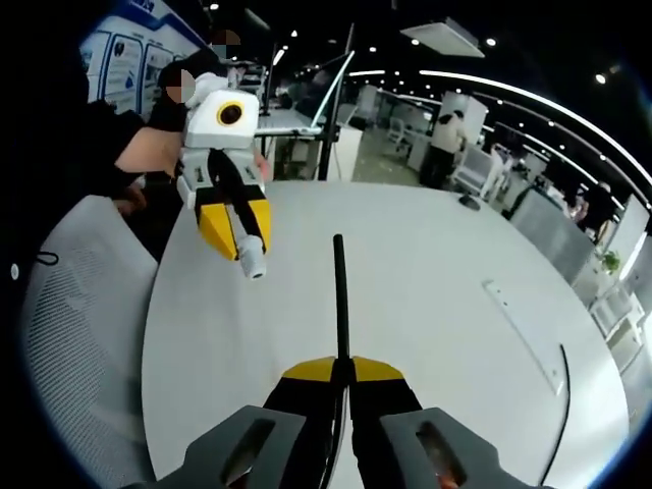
The distance between the lens and the spot at x=483, y=194 is 210.0 centimeters.
The spot at x=388, y=227 has a depth from the camera of 46.0 centimeters.
In this image, the depth of the spot at x=404, y=309 is roughly 29.1 centimeters.
